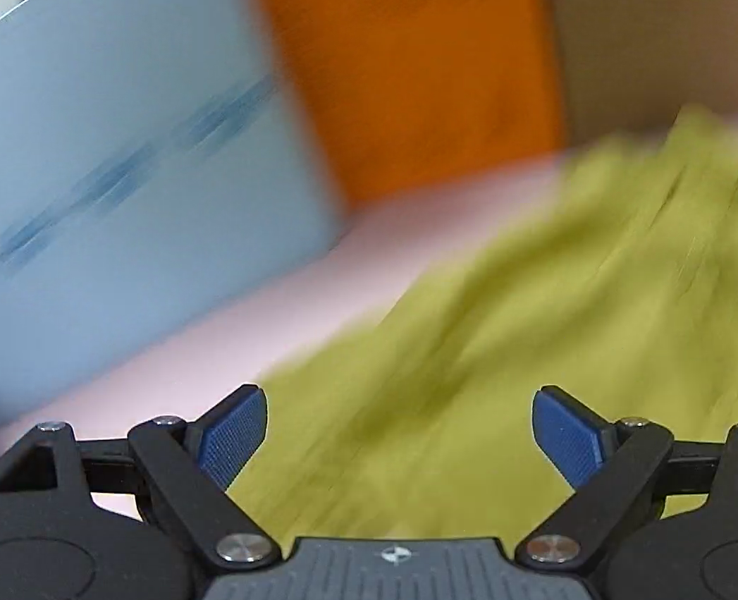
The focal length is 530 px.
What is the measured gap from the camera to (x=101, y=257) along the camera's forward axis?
1.141 feet

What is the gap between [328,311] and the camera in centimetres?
36.4

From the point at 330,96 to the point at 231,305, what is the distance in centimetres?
17.6

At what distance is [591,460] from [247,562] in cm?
7.6

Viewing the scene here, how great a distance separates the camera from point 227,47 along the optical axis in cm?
29.2

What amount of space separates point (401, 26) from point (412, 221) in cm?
14.8

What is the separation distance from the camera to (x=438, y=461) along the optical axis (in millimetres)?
238

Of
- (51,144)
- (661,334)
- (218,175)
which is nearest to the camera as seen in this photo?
(661,334)

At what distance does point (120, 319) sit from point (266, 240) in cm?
13.4

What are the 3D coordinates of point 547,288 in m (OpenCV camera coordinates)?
(0.098, -0.006, 0.280)

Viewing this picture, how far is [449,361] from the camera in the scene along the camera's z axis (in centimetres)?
27.0

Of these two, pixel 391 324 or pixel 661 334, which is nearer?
pixel 661 334

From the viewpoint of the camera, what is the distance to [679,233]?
0.266 m

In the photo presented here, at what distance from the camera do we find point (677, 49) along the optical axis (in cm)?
32.6

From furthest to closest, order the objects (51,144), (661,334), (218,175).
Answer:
(218,175) → (51,144) → (661,334)

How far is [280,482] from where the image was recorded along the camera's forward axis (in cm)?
25.4

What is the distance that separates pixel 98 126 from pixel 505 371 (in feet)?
0.932

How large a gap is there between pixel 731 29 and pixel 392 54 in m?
0.278

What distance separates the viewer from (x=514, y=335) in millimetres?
271

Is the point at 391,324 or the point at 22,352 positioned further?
the point at 22,352

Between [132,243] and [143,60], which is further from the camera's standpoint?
[132,243]

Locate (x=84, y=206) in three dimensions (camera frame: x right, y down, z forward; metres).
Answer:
(-0.195, -0.061, 0.319)

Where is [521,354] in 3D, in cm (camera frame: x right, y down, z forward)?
(7.9, 2.9, 26.5)
